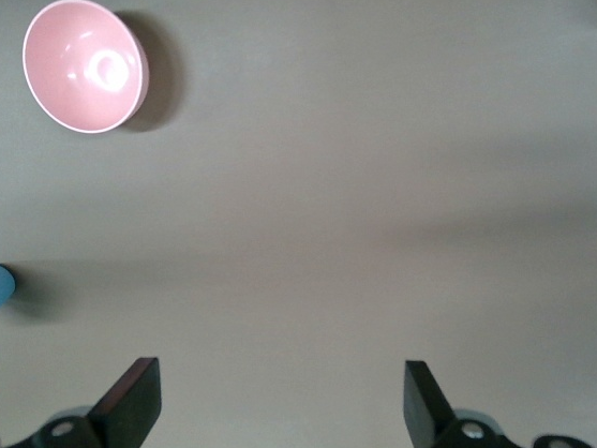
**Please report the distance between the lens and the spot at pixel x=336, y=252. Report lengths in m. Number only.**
0.525

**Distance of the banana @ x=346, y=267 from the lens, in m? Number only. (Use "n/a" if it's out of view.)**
n/a

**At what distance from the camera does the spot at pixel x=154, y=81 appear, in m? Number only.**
0.493

